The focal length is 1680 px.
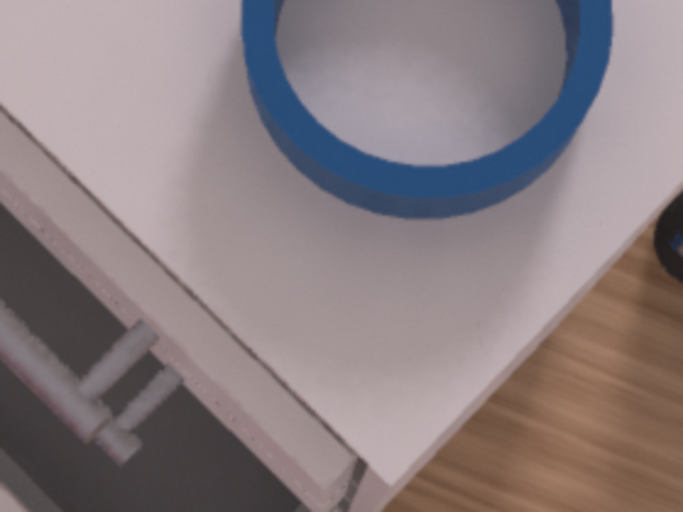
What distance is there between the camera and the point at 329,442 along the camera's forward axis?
1.400 feet

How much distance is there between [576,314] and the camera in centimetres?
90.9

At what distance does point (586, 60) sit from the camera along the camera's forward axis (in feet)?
1.354

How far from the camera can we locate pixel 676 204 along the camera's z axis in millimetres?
858
